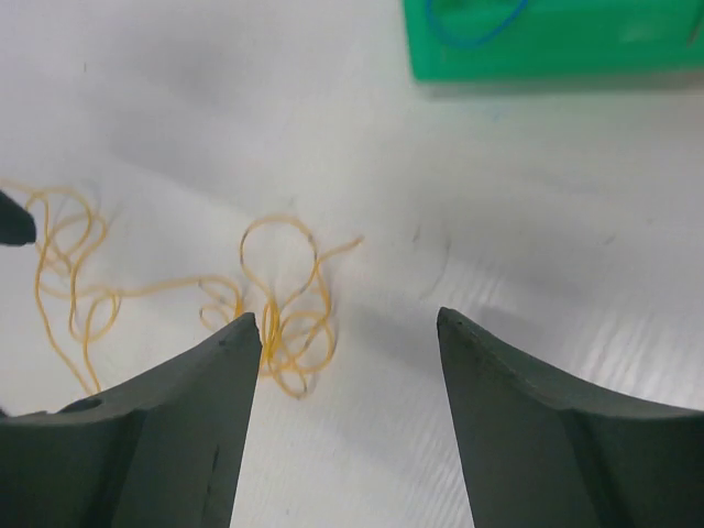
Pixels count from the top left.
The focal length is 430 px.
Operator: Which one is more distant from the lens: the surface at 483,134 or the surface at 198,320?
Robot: surface at 198,320
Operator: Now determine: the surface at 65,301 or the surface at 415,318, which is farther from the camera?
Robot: surface at 65,301
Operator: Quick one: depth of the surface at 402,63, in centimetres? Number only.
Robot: 23.1
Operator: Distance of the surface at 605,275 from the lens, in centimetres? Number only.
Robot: 18.4
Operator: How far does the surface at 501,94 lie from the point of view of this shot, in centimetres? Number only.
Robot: 20.9
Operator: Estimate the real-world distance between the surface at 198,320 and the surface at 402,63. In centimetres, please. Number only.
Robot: 19.1
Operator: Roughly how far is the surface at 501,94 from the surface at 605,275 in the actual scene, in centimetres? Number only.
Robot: 9.9
